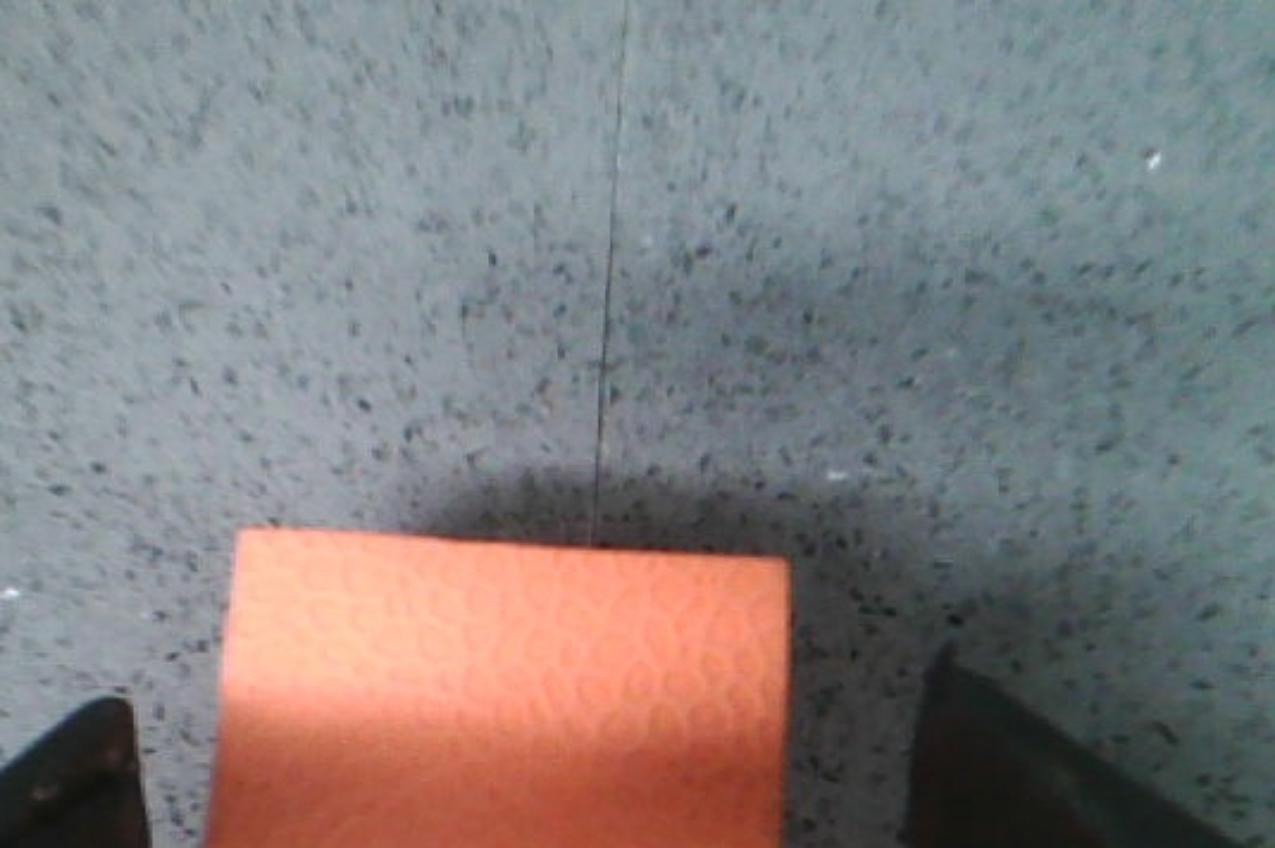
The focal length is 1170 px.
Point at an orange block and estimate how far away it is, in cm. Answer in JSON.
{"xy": [496, 820], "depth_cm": 11.4}
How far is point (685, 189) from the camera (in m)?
0.204
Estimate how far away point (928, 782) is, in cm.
11.2
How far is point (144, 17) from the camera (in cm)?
21.7
